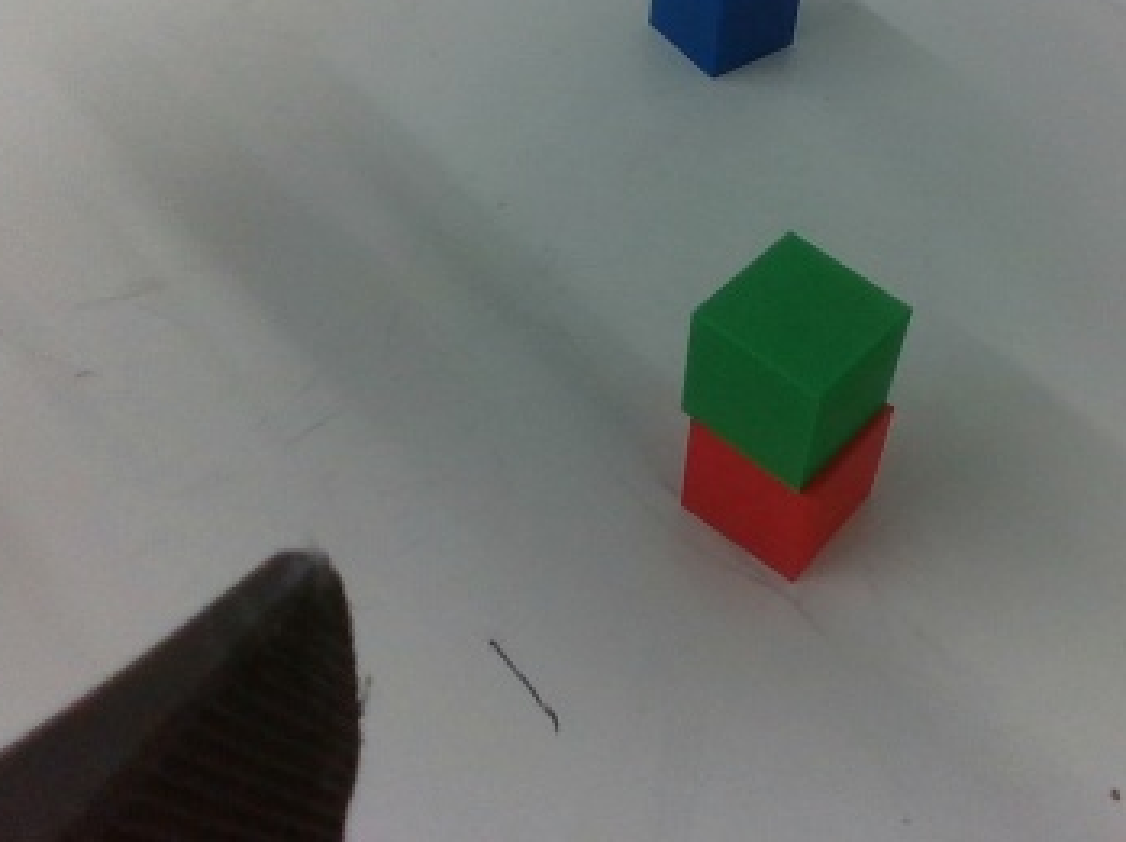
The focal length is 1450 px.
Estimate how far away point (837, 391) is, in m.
0.440
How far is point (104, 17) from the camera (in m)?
0.660
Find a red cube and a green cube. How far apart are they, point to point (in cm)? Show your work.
Red cube: at (779, 521), depth ≈ 48.2 cm
Green cube: at (801, 327), depth ≈ 44.6 cm
Offset across the image ≈ 6.6 cm
Depth offset = 48.2 − 44.6 = 3.6 cm
Total distance = √(offset across the image² + depth offset²) = √(6.6² + 3.6²) = 7.5 cm
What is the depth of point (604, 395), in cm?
54.3
